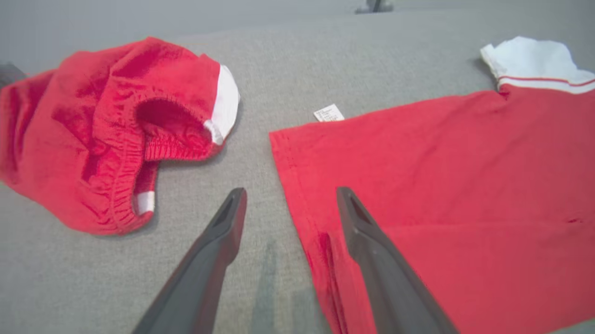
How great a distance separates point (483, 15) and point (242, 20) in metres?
0.51

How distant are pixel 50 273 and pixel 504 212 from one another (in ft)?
1.26

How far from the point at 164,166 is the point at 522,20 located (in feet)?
1.84

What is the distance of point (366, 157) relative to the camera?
210mm

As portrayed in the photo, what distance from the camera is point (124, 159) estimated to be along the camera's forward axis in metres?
0.18

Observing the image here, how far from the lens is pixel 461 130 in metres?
0.22

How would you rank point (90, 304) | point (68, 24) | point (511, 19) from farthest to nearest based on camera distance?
point (68, 24)
point (511, 19)
point (90, 304)

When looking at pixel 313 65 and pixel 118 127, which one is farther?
pixel 313 65

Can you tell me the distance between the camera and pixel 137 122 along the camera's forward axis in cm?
18.0

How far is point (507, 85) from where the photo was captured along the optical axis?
0.793 feet

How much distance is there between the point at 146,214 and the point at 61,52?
679 mm

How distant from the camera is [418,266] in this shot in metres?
0.17

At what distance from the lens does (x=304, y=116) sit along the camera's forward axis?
236 mm

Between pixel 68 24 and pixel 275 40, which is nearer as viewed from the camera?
pixel 275 40

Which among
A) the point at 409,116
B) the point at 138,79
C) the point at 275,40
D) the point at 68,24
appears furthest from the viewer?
the point at 68,24

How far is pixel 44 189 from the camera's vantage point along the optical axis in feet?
0.55

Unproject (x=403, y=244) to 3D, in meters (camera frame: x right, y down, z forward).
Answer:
(0.081, 0.051, 0.175)

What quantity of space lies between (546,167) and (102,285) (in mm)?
400

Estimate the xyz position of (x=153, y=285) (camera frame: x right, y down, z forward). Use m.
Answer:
(-0.112, 0.084, 0.173)

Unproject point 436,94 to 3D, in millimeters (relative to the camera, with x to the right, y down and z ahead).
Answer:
(154, -93, 250)

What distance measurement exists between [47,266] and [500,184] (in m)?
0.40

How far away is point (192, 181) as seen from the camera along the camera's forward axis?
0.679 ft

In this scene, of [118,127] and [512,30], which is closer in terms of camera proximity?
[118,127]
